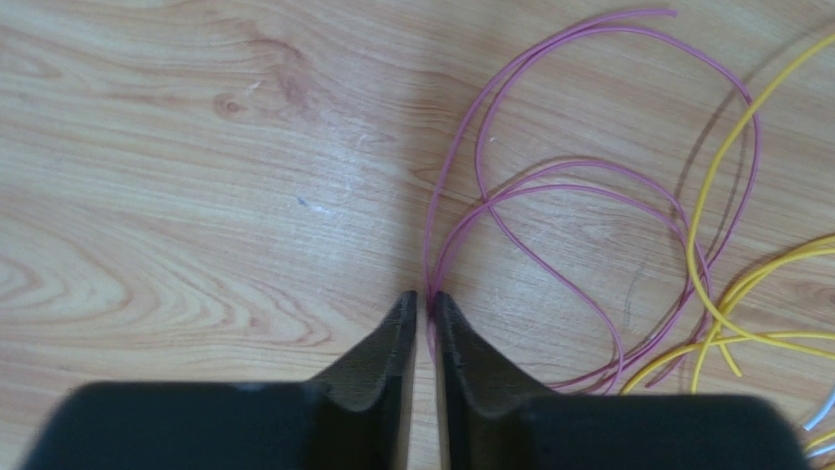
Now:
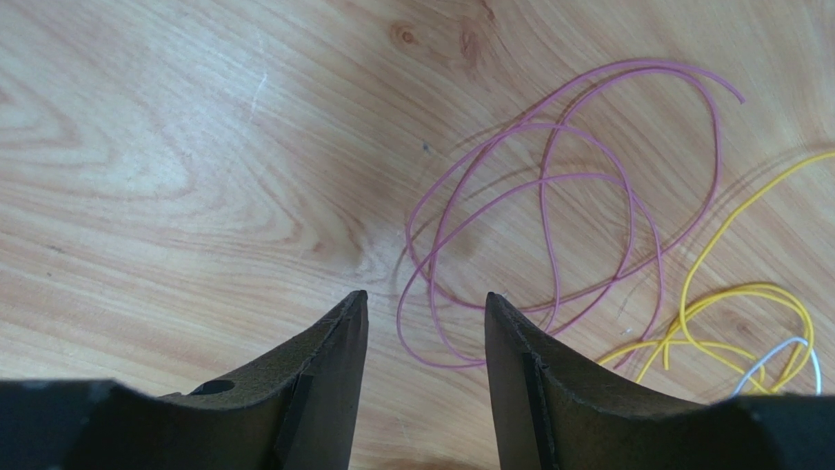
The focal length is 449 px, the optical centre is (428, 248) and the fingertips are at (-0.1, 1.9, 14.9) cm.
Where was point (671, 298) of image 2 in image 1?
[697, 285]
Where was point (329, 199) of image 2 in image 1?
[240, 275]
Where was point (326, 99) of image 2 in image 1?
[193, 188]
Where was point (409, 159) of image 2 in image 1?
[290, 217]
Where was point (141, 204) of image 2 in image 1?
[103, 319]
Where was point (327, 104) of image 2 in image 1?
[197, 192]
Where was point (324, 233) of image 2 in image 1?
[252, 307]
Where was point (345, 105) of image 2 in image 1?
[212, 187]
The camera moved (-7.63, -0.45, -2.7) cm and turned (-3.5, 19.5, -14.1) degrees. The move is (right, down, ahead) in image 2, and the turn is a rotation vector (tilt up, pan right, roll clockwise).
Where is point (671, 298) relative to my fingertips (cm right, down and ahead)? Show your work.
In image 1: (697, 285)
Lens distortion: small
Corrected for the turn = (697, 285) rotated by (3.5, -19.5, 14.1) degrees = (508, 294)
Shift in x = 508 - 671 = -163 px
Pixels from centre = 508 - 428 = 80 px
Depth = (focal length * move right - pixels from centre * move ahead) / shift = (449 * (-7.63) - 80 * (-2.7)) / (-163) = (-3425.87 - (-216)) / (-163) = -3209.87 / (-163) = 19.7 cm
Right of the camera = (x - centre x) * depth / focal length = (671 - 428) * 19.7 / 449 = 10.7 cm
Down from the camera = (y - centre y) * depth / focal length = (298 - 248) * 19.7 / 449 = 2.2 cm
From the fingertips = (right, down, depth) - fingertips = (10.7, 2.2, 19.7) - (-0.1, 1.9, 14.9) = (10.8, 0.3, 4.8) cm
Would closing now pinch that exact spot? no
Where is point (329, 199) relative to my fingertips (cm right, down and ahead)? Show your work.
In image 1: (240, 275)
Lens distortion: small
Corrected for the turn = (240, 275) rotated by (3.5, -19.5, 14.1) degrees = (24, 171)
Shift in x = 24 - 329 = -305 px
Pixels from centre = 24 - 428 = -404 px
Depth = (focal length * move right - pixels from centre * move ahead) / shift = (449 * (-7.63) - (-404) * (-2.7)) / (-305) = (-3425.87 - 1090.8) / (-305) = -4516.67 / (-305) = 14.8 cm
Right of the camera = (x - centre x) * depth / focal length = (329 - 428) * 14.8 / 449 = -3.3 cm
Down from the camera = (y - centre y) * depth / focal length = (199 - 248) * 14.8 / 449 = -1.6 cm
From the fingertips = (right, down, depth) - fingertips = (-3.3, -1.6, 14.8) - (-0.1, 1.9, 14.9) = (-3.2, -3.5, -0.1) cm
Would closing now pinch that exact spot? no
